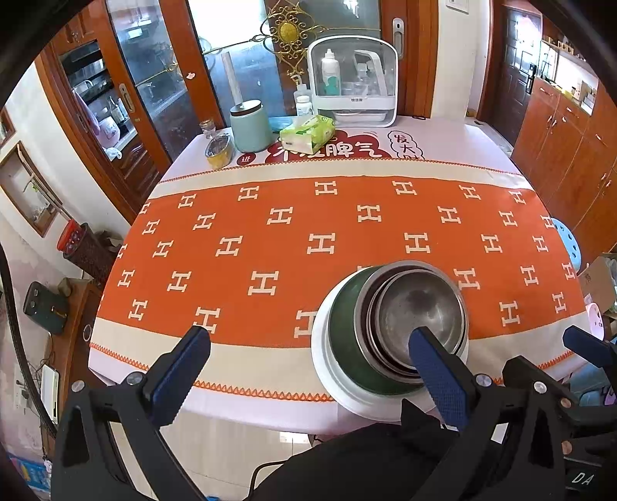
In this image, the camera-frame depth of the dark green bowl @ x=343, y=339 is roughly 0.269 m.
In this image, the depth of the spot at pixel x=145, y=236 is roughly 0.489 m.
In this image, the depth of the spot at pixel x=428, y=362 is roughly 0.086 m.
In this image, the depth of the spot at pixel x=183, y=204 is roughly 0.531 m.
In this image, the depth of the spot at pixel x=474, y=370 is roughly 0.258 m.
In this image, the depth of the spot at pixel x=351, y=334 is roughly 0.265 m.
